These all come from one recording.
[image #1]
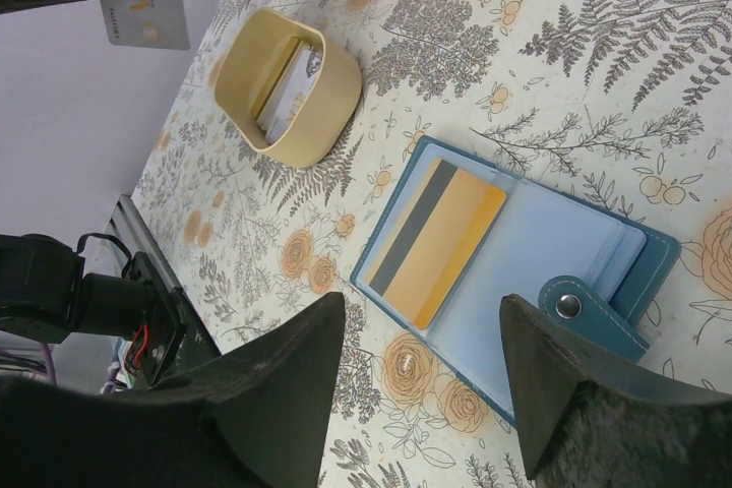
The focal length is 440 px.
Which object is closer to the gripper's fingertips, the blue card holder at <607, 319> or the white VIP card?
The blue card holder.
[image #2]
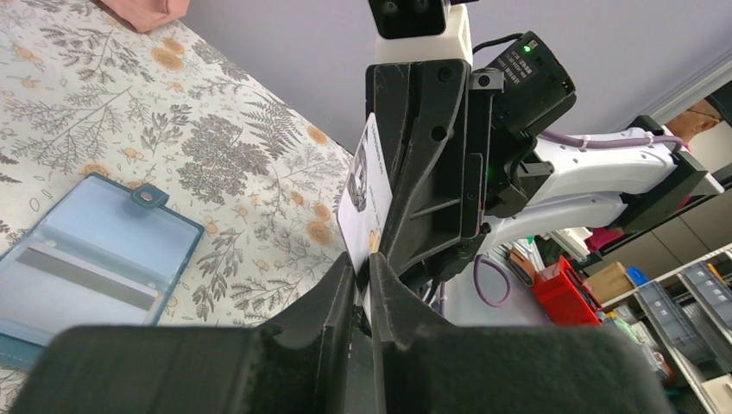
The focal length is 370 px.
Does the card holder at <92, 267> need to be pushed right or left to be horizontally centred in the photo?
Right.
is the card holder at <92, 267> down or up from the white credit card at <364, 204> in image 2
Down.
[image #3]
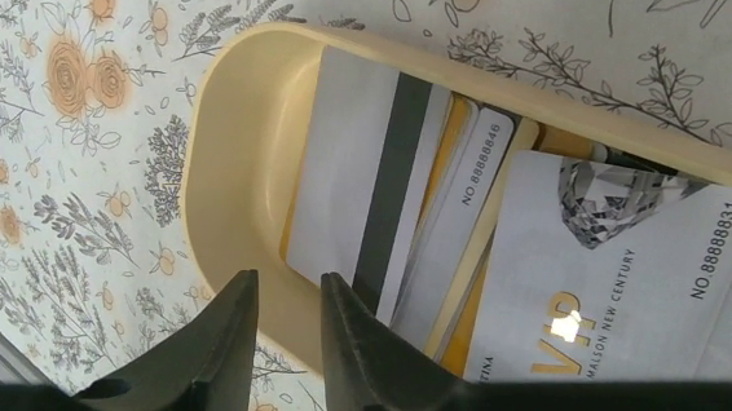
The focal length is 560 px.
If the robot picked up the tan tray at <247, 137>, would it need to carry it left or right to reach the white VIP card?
Right.
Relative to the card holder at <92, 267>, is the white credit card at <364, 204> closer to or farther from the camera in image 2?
Closer.
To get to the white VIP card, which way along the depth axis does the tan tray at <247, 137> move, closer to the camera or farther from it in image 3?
Closer.
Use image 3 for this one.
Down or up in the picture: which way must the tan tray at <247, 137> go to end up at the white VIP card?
Down.
